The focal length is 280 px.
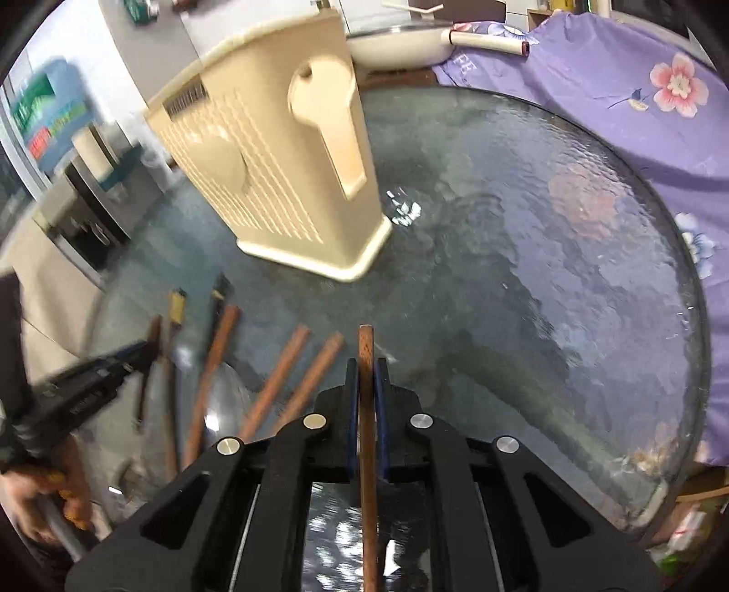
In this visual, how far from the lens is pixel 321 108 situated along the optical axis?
109 millimetres

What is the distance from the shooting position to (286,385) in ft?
0.519

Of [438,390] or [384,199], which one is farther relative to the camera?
[384,199]

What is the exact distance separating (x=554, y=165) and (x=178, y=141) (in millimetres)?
326

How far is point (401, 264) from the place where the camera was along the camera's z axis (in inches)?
7.40

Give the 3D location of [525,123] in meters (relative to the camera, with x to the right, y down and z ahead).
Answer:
(0.212, -0.224, 0.274)

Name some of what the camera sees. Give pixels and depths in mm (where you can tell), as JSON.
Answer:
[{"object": "holder", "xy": [274, 160], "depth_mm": 117}, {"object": "brown wooden chopstick", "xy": [367, 410]}, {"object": "purple floral cloth", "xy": [615, 105]}]

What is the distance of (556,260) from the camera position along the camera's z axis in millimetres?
159

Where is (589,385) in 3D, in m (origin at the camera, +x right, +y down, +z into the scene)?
(0.124, 0.050, 0.111)

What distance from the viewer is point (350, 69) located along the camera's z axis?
0.366 ft

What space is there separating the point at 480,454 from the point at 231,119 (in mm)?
160

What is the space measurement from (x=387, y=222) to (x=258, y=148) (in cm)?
11.6

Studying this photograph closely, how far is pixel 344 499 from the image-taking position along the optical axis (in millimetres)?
114

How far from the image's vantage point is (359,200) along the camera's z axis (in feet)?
0.536

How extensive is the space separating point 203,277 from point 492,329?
0.249 m

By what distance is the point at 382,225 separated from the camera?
0.667 feet

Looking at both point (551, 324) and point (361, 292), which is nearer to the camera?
point (551, 324)

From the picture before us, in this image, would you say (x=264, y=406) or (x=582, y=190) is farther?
(x=582, y=190)
